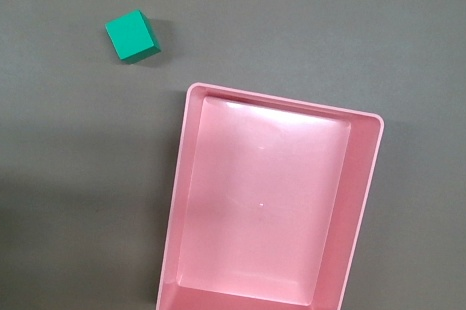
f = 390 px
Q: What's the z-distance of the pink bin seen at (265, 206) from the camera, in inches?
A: 23.1 inches
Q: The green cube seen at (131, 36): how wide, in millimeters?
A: 56 millimeters
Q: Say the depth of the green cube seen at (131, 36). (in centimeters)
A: 49.6 centimeters
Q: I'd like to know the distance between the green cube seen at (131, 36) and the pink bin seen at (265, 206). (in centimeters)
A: 30.1 centimeters
